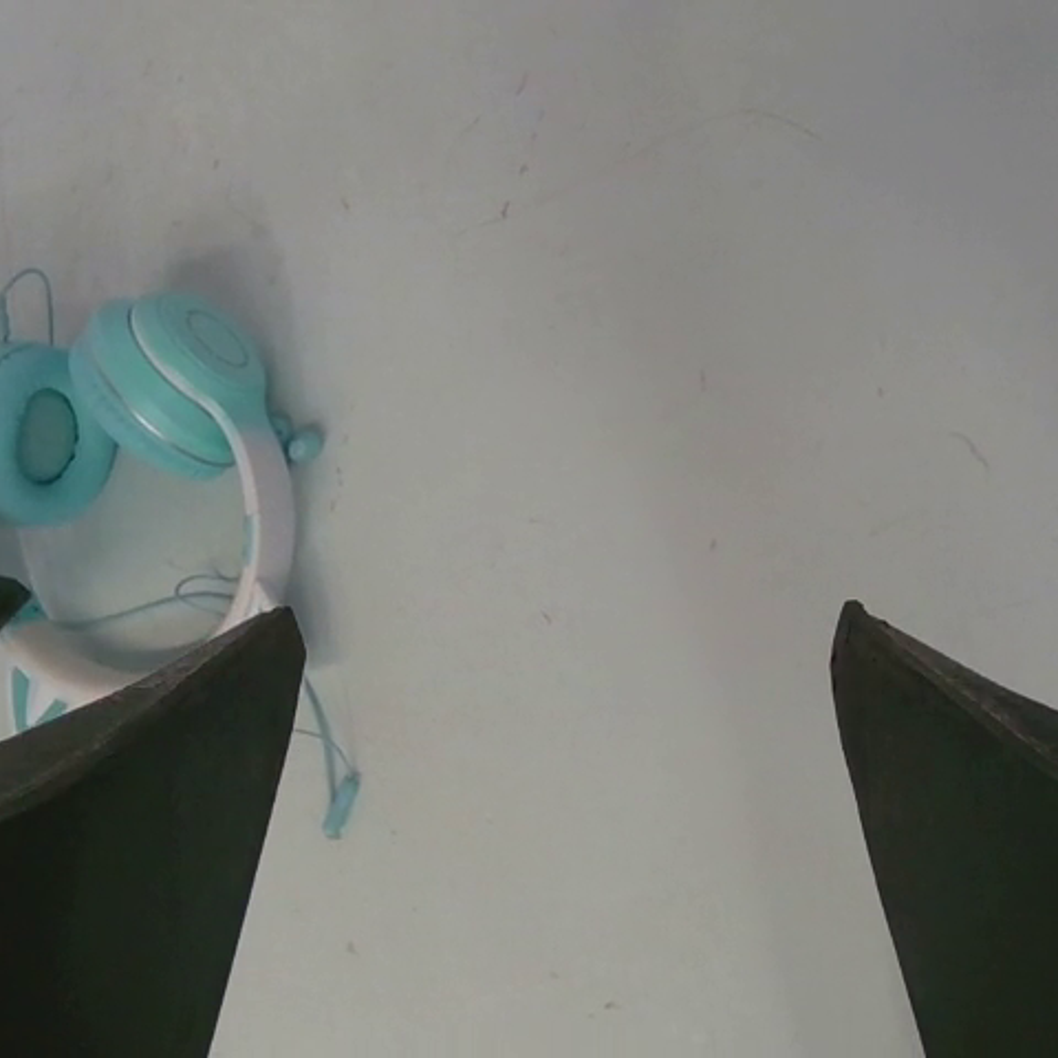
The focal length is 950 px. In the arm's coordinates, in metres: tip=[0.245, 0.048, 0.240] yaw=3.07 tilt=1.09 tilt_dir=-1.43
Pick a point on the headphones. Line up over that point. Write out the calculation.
Headphones: at (170, 386)
Spot straight below the gripper: (787, 663)
Error right in the image: about -0.244 m
Error up in the image: about 0.116 m
Image right, in the arm's axes = (cos(yaw), sin(yaw)) = (cos(3.07), sin(3.07)) = (-0.997, 0.072)
Image up, in the arm's axes = (-sin(yaw), cos(yaw)) = (-0.072, -0.997)
Move = error right * image right + error up * image up = -0.244 * (-0.997, 0.072) + 0.116 * (-0.072, -0.997) = (0.235, -0.133) m
Goal = tip + move = (0.245, 0.048) + (0.235, -0.133) = (0.480, -0.085) m
Distance to move = sqrt(0.235^2 + (-0.133)^2) = 0.270 m
Already lined up (within 0.02 m)? 0.270 >= 0.02, so no
